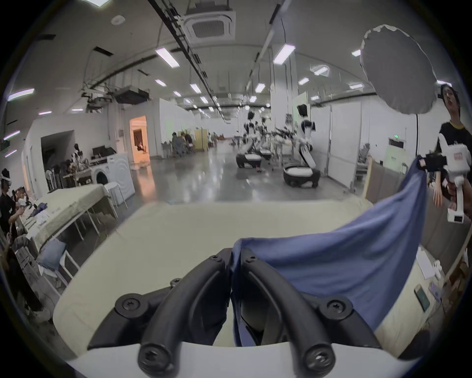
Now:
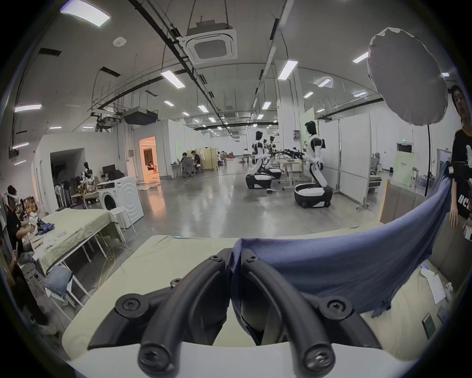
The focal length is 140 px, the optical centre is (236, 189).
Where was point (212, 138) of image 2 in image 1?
[203, 119]
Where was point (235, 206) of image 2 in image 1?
[225, 183]
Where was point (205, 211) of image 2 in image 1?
[196, 188]
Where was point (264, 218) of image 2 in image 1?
[254, 195]
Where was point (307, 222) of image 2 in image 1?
[294, 199]
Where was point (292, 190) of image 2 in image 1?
[282, 171]
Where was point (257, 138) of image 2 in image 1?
[249, 118]
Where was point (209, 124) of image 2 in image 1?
[201, 105]
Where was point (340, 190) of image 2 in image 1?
[328, 174]
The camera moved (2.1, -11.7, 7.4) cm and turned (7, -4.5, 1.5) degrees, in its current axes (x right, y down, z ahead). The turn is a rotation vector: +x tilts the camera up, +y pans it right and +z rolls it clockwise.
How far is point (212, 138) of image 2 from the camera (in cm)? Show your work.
Match in image 1: (203, 119)
Lens distortion: too large to triangulate
Depth: about 763.9 cm
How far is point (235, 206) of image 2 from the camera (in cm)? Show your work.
Match in image 1: (225, 183)
Lens distortion: small
Without the rotation = (225, 183) rotated by (-7, 4.5, -1.5) degrees = (236, 200)
Parallax in y = 200 - 206 = -6 px, too small to triangulate
Depth: about 280.2 cm
